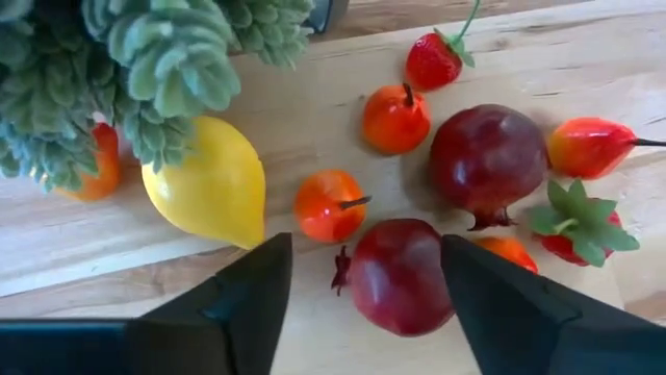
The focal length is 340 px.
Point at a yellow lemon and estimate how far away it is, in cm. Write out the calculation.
Position in the image: (208, 182)
Endpoints: (176, 226), (257, 156)
Size in the image = √((257 - 176)² + (226 - 156)²) = 107 px
Real size ≈ 4.3 cm
Distance = focal length · real size / size in the image = 340 · 4.3 / 107 = 13.7 cm
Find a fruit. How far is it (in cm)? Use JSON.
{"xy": [489, 161], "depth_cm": 13.7}
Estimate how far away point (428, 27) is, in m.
0.18
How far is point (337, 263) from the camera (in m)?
0.16
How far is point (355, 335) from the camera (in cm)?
17.3
